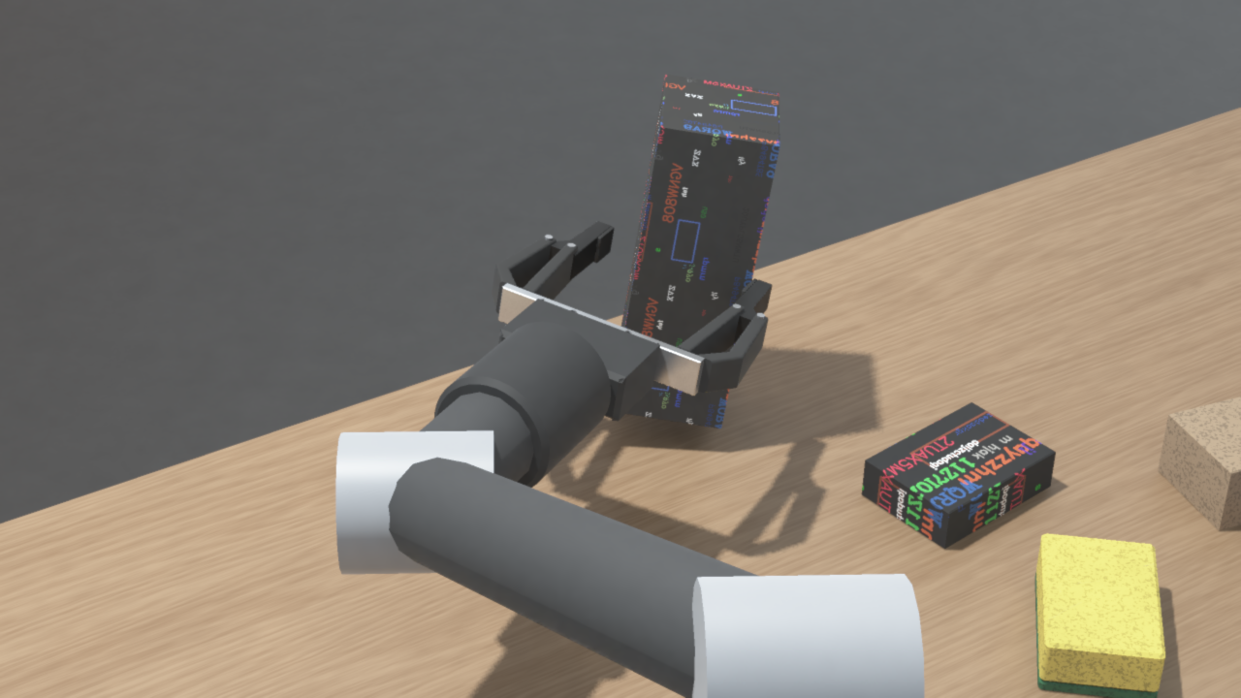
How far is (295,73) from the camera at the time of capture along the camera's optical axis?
12.205 feet

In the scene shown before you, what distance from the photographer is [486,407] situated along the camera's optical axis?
109.0 cm

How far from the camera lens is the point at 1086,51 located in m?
3.846

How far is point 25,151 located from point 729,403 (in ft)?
7.679

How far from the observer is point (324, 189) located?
11.130 ft

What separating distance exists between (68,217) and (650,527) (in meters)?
2.214

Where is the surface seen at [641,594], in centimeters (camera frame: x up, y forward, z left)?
(-9.2, 82.4, -0.8)

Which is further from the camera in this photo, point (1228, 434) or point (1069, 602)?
point (1228, 434)

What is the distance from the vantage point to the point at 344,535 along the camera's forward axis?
40.35 inches

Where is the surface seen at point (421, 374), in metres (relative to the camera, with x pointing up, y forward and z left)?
(-0.035, 2.978, 0.270)

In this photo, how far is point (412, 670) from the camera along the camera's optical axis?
3.867 ft

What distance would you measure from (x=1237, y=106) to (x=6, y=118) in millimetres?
2032

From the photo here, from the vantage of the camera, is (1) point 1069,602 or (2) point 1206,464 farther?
(2) point 1206,464

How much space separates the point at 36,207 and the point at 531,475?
7.836 feet

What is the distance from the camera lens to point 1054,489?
1.323 meters

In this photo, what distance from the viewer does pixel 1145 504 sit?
1312mm

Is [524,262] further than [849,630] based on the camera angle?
Yes
